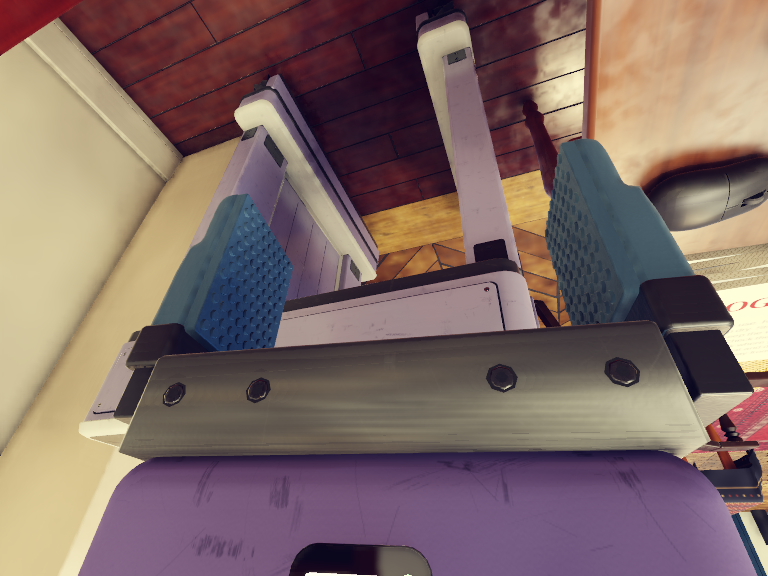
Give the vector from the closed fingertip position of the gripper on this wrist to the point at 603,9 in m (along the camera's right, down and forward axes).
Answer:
(0.148, -0.171, 0.137)

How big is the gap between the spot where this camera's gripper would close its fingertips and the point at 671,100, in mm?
324

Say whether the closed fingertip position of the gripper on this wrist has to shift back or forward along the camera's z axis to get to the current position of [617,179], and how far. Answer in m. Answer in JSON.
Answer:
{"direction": "back", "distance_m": 0.037}

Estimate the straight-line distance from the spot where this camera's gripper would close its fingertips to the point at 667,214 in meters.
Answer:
0.366

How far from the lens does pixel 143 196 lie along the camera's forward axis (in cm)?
109.5

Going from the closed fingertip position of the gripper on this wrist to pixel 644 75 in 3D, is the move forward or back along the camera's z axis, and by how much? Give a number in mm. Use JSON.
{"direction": "forward", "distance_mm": 170}

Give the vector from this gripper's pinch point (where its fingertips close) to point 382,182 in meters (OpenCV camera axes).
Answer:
(-0.011, -0.339, 1.176)

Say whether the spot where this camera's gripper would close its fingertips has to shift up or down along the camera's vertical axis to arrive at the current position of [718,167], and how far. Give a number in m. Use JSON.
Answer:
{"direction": "up", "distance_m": 0.088}

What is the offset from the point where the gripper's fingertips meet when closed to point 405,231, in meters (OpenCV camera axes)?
(0.078, -0.197, 1.359)

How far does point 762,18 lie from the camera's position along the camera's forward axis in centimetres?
26.6

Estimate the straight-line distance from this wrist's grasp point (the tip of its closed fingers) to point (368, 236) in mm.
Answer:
1291

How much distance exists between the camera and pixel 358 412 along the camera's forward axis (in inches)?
2.48

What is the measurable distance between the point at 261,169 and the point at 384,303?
63.5 cm

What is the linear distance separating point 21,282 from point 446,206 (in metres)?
1.179

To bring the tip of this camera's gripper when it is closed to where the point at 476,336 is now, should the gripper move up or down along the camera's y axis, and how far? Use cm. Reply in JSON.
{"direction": "down", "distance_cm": 3.3}

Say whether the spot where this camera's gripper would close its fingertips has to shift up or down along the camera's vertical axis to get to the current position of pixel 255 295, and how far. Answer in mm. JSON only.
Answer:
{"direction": "down", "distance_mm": 27}

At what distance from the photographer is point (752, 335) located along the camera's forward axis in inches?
19.54

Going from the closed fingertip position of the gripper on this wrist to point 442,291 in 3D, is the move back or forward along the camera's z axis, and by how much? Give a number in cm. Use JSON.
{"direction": "forward", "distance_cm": 26.3}

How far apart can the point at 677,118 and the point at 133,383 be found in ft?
1.396

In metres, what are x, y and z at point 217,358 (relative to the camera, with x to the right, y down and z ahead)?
(-0.033, 0.014, 0.076)
